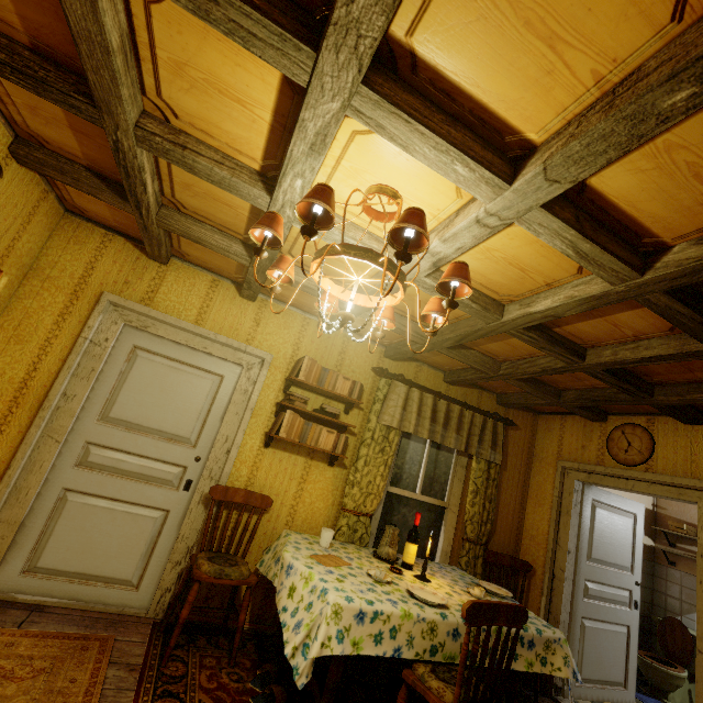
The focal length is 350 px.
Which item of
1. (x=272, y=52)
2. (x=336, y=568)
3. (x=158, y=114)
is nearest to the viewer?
(x=272, y=52)

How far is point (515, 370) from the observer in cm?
329

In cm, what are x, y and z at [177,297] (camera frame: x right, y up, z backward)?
(-162, 51, -327)

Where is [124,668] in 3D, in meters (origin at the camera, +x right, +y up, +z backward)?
(-1.45, -2.02, -2.24)

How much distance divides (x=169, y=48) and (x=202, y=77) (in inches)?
5.3

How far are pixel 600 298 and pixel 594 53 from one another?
121 centimetres

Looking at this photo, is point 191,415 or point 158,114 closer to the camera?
point 158,114

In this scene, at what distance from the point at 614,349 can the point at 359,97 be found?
2430 millimetres

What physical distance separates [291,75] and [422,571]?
338 cm

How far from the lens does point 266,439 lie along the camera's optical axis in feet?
11.0

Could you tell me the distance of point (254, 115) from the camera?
5.15 ft

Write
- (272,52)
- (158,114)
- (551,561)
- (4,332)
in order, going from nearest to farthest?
(272,52) < (158,114) < (4,332) < (551,561)

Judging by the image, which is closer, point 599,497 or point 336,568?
point 336,568

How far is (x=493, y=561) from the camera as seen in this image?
3965 millimetres

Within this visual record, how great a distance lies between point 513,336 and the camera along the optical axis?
2631mm

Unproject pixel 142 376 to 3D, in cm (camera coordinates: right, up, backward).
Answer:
(-185, -22, -311)

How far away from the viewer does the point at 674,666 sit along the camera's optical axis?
14.3 feet

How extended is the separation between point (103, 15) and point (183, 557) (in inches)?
135

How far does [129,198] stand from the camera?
7.59 ft

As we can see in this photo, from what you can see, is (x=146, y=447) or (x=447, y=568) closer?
(x=146, y=447)

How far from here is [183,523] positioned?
3.01 meters

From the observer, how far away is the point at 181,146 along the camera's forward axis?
1.76 meters

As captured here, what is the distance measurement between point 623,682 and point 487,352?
398 centimetres
